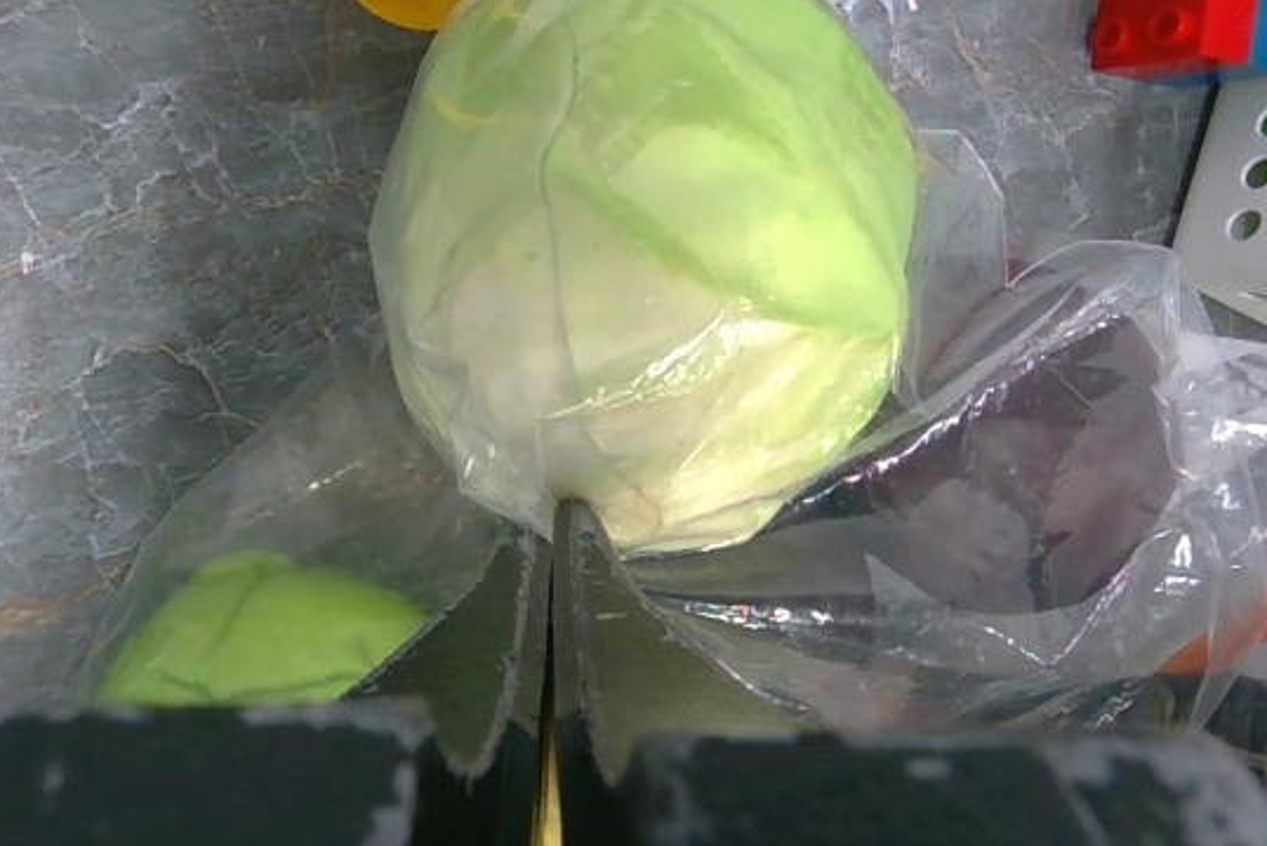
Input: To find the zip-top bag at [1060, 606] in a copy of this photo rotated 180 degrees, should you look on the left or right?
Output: left
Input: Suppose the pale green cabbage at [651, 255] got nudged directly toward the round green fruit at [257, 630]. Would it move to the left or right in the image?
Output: left
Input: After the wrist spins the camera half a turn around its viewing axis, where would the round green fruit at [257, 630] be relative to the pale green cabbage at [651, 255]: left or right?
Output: right
